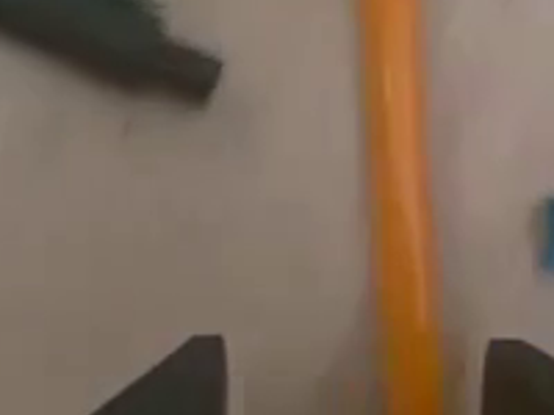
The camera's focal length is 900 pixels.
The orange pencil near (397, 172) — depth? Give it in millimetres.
110 millimetres
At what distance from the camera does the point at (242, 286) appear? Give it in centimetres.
11.1 centimetres
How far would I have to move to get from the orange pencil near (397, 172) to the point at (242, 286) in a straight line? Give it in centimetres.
2.4 centimetres
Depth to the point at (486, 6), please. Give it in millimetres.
116 millimetres
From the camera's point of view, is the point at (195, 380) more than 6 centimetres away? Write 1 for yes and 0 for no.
1
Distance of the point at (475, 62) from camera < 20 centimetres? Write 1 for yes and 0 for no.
1
